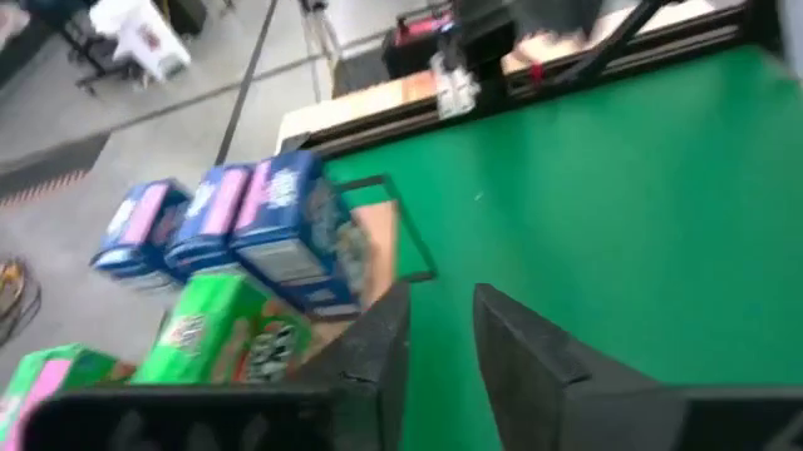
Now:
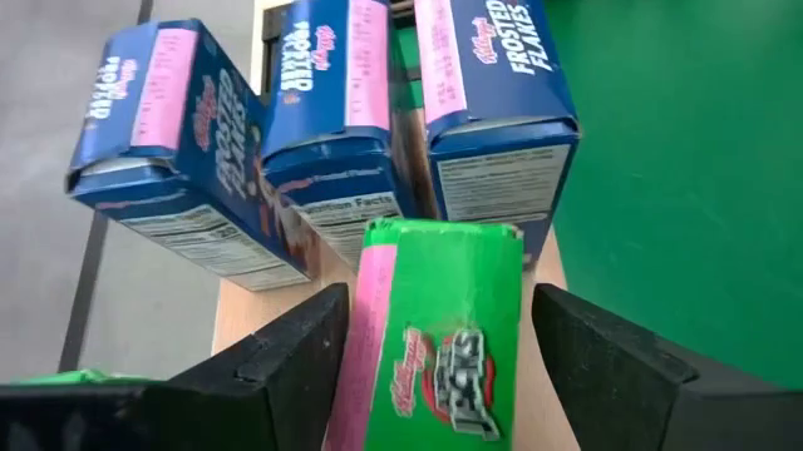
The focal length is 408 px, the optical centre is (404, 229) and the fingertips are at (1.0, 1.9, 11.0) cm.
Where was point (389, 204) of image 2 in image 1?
[242, 269]
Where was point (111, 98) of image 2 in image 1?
[120, 219]
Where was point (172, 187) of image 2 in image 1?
[137, 262]
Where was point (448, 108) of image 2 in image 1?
[247, 222]
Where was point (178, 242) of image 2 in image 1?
[147, 294]
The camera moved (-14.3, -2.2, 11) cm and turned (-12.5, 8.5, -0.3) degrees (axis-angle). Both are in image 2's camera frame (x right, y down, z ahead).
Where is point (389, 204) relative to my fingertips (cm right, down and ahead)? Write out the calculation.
Same point in image 1: (242, 269)
Lens distortion: small
With the camera's turn undone = (242, 269) rotated by (12.5, -8.5, 0.3) degrees = (166, 178)
Disparity in x = 166 - 389 = -223 px
Pixels from centre = 166 - 404 = -238 px
Depth = (focal length × move right - pixels from centre × move ahead) / disparity = (408 × (-14.3) - (-238) × 11) / (-223) = (-5834.4 - (-2618)) / (-223) = -3216.4 / (-223) = 14.4 cm
Right of the camera = (x - centre x) × depth / focal length = (389 - 404) × 14.4 / 408 = -0.5 cm
Down from the camera = (y - centre y) × depth / focal length = (204 - 229) × 14.4 / 408 = -0.9 cm
Offset = (right, down, depth) - fingertips = (-0.5, -0.9, 14.4) - (1.0, 1.9, 11.0) = (-1.5, -2.8, 3.4) cm
Between the fingers? no
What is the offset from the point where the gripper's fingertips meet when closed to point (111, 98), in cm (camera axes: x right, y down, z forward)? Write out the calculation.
Same point in image 1: (120, 219)
Lens distortion: small
With the camera's turn undone = (120, 219) rotated by (12.5, -8.5, 0.3) degrees = (7, 118)
Disparity in x = 7 - 111 = -104 px
Pixels from centre = 7 - 404 = -397 px
Depth = (focal length × move right - pixels from centre × move ahead) / disparity = (408 × (-14.3) - (-397) × 11) / (-104) = (-5834.4 - (-4367)) / (-104) = -1467.4 / (-104) = 14.1 cm
Right of the camera ≈ -10.3 cm
Down from the camera ≈ -4.6 cm
Offset = (right, down, depth) - fingertips = (-10.3, -4.6, 14.1) - (1.0, 1.9, 11.0) = (-11.3, -6.5, 3.1) cm
Between the fingers? no
